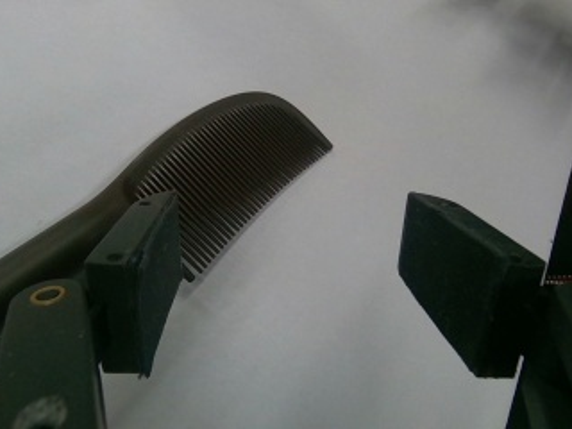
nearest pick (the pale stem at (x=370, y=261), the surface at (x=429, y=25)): No pale stem in view
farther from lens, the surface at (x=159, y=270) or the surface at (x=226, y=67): The surface at (x=226, y=67)
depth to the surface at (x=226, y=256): 0.152 m
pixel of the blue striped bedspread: Not in frame
